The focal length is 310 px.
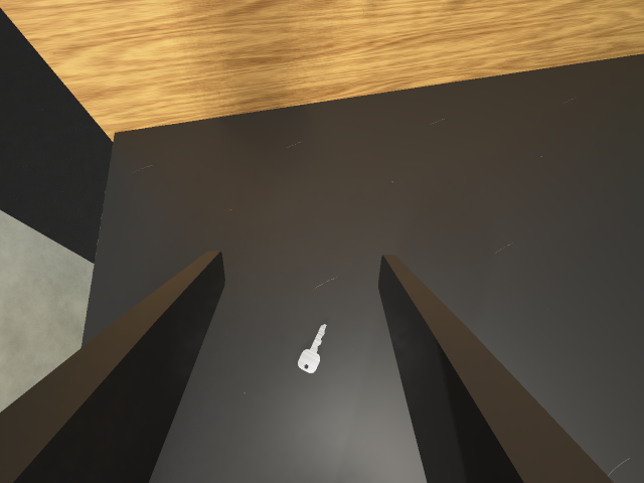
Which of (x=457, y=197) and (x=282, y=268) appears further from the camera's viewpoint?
(x=457, y=197)

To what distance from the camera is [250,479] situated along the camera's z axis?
0.25 metres

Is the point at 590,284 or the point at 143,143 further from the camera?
the point at 143,143

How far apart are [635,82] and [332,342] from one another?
60.1 centimetres

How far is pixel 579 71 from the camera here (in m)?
0.48

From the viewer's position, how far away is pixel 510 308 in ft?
1.02

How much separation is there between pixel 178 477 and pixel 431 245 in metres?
0.32

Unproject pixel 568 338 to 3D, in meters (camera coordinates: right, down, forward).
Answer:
(0.239, 0.094, 0.297)

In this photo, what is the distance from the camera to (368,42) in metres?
0.39

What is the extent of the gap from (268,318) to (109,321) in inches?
6.39

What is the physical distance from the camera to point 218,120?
44.2 cm

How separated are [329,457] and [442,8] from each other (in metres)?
0.50

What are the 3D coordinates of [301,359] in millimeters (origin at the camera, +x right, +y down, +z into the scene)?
(-19, 112, 289)

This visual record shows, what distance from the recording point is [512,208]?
1.199 feet

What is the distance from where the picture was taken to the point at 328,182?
388mm

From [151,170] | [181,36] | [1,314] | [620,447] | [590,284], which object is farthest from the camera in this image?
[1,314]

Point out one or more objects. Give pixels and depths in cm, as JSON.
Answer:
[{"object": "key", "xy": [312, 354], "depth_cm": 29.1}]

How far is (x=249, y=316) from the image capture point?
31.2 centimetres
